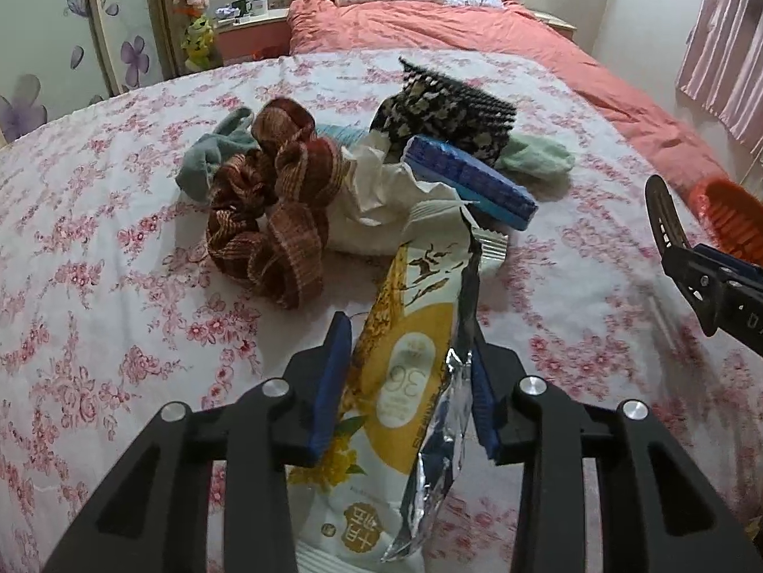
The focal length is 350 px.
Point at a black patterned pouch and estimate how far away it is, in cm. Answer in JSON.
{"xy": [437, 106], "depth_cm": 18.3}
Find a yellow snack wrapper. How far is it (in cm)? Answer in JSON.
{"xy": [351, 497], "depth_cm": 7.5}
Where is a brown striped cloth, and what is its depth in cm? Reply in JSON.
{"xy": [288, 178], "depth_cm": 14.8}
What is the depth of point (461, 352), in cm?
9.5
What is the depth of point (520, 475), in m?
0.120
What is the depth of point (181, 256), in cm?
17.8
